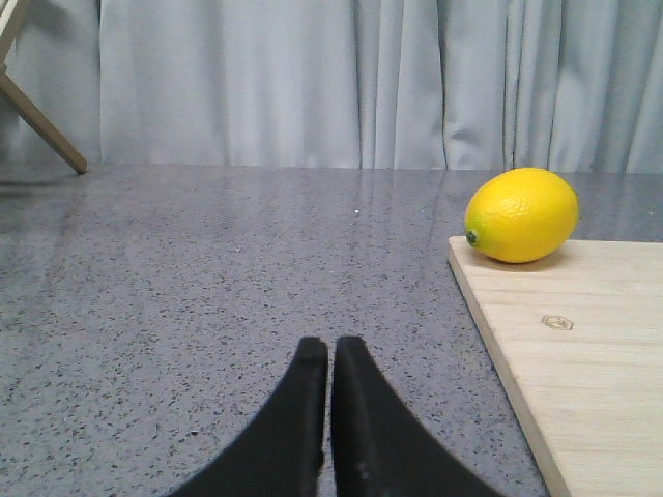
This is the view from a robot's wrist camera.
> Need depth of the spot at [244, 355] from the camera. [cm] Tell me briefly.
The spot at [244, 355] lies at roughly 29.4 cm from the camera.
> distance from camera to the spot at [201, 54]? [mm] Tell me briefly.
The spot at [201, 54] sits 687 mm from the camera.
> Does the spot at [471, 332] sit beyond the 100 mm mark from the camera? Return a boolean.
true
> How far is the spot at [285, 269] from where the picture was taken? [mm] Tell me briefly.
The spot at [285, 269] lies at roughly 404 mm from the camera.
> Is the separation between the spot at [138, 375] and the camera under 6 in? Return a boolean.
false
